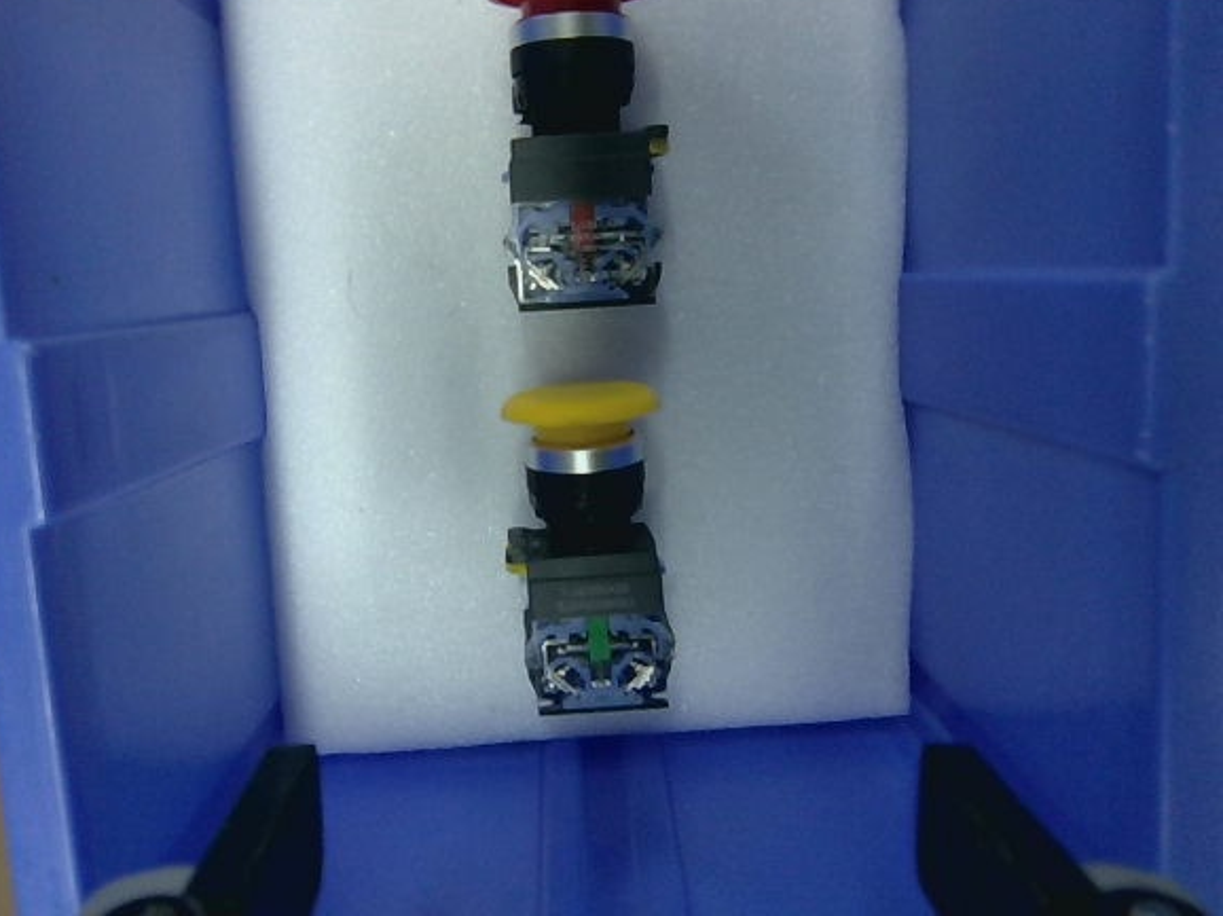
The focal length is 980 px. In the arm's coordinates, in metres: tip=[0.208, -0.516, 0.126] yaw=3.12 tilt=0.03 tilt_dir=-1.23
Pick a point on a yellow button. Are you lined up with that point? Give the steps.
Yellow button: pixel (582, 538)
Going straight down, the gripper lands at: (609, 627)
Gap right in the image ≈ -0.005 m
Gap up in the image ≈ 0.021 m
Image right, in the arm's axes = (cos(yaw), sin(yaw)) = (cos(3.12), sin(3.12)) = (-1.000, 0.022)
Image up, in the arm's axes = (-sin(yaw), cos(yaw)) = (-0.022, -1.000)
Move = gap right × image right + gap up × image up = -0.005 × (-1.000, 0.022) + 0.021 × (-0.022, -1.000) = (0.005, -0.021) m
Goal = tip + move = (0.208, -0.516) + (0.005, -0.021) = (0.213, -0.537) m
Distance to move = √(0.005² + (-0.021)²) = 0.022 m
Lined up (within 0.02 m)? 0.022 ≥ 0.02, so no
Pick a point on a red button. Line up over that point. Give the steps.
Red button: pixel (576, 157)
Going straight down, the gripper lands at: (609, 627)
Gap right in the image ≈ -0.005 m
Gap up in the image ≈ 0.110 m
Image right, in the arm's axes = (cos(yaw), sin(yaw)) = (cos(3.12), sin(3.12)) = (-1.000, 0.022)
Image up, in the arm's axes = (-sin(yaw), cos(yaw)) = (-0.022, -1.000)
Move = gap right × image right + gap up × image up = -0.005 × (-1.000, 0.022) + 0.110 × (-0.022, -1.000) = (0.003, -0.110) m
Goal = tip + move = (0.208, -0.516) + (0.003, -0.110) = (0.211, -0.626) m
Distance to move = √(0.003² + (-0.110)²) = 0.110 m
Lined up already (within 0.02 m)? 0.110 ≥ 0.02, so no
